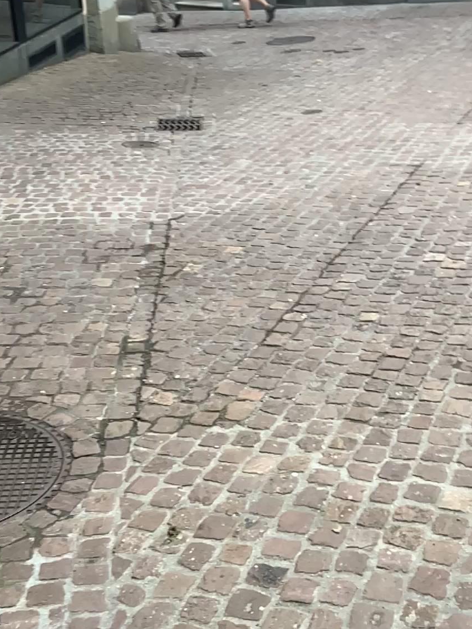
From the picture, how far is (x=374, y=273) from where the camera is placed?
413 centimetres

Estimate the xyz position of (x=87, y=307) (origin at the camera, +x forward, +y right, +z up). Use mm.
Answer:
(4034, -669, 32)

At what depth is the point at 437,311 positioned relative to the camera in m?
3.65

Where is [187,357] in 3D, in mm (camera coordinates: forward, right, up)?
(3518, -192, -170)

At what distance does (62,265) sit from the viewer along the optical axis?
453 centimetres

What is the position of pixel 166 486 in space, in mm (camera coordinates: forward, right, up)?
(2703, -212, -525)

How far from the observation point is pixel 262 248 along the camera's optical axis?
182 inches

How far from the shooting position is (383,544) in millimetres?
2317

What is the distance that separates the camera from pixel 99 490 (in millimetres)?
2714

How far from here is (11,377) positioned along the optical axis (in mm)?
3424

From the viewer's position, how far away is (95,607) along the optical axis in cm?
223

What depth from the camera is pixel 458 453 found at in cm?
265

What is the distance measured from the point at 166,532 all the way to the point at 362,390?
3.11 ft
